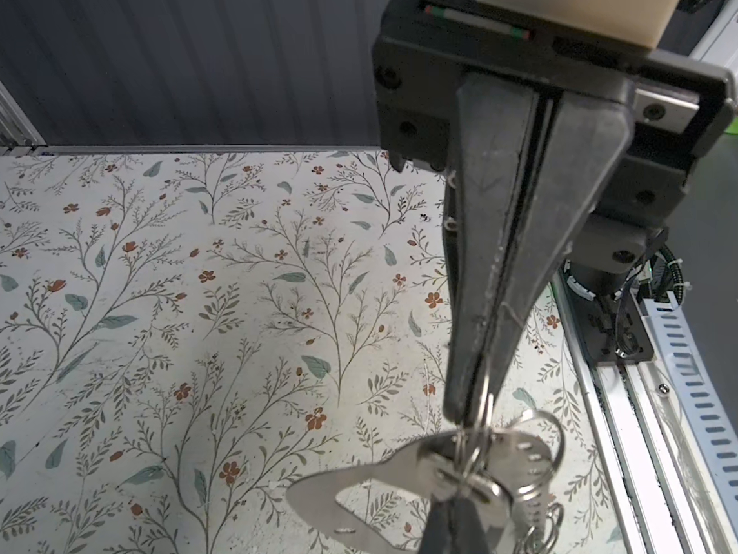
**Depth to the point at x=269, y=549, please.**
34.7cm

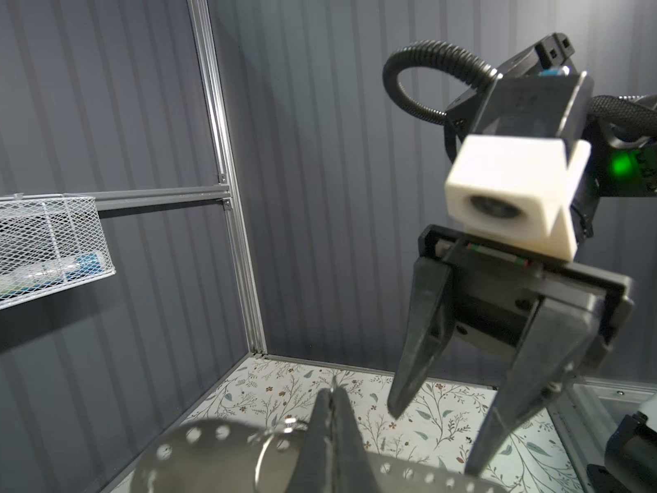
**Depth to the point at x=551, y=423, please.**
48.1cm

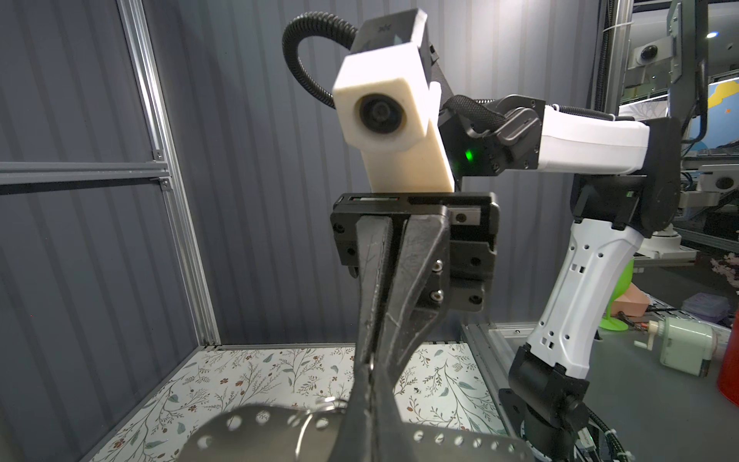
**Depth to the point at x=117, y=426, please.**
50.2cm

